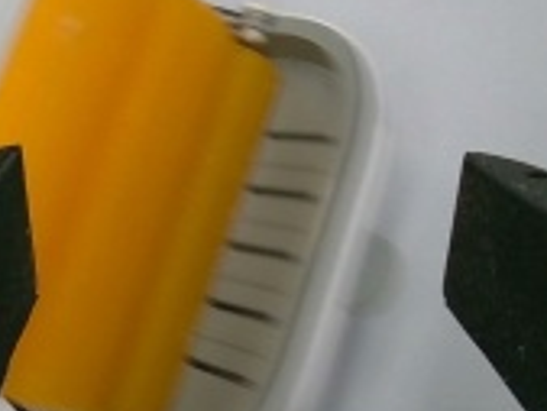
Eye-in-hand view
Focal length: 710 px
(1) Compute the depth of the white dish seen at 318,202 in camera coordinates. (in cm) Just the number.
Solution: 20.4
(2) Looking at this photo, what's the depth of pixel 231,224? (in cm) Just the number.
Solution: 20.5
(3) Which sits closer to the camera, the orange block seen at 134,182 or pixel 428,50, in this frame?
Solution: orange block seen at 134,182
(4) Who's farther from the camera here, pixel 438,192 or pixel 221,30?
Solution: pixel 438,192
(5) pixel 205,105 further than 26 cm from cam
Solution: No.
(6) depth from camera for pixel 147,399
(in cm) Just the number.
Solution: 18.5
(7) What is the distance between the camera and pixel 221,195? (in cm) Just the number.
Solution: 20.3
